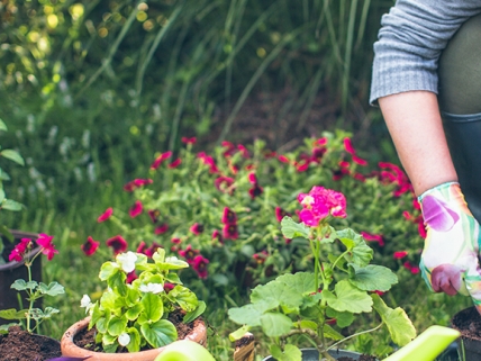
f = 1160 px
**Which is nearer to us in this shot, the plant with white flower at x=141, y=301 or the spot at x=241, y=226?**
plant with white flower at x=141, y=301

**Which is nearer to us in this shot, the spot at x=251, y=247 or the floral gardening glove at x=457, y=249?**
floral gardening glove at x=457, y=249

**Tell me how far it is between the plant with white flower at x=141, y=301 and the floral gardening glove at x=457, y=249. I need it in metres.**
0.44

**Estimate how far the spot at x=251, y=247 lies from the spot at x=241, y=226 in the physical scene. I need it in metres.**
0.07

